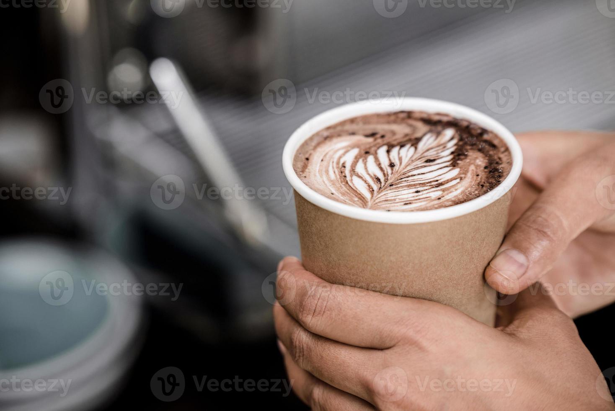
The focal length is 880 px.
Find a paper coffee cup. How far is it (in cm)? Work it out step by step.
Location: (406, 236)
Edges: (288, 179), (494, 253)
Size in the image = √((494 − 288)² + (253 − 179)²) = 219 px
Actual size ≈ 7.9 cm
Depth = focal length × actual size / size in the image = 880 × 7.9 / 219 = 31.7 cm
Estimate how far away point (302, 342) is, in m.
0.35
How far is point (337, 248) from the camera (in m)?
0.32
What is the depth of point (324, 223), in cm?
31.7
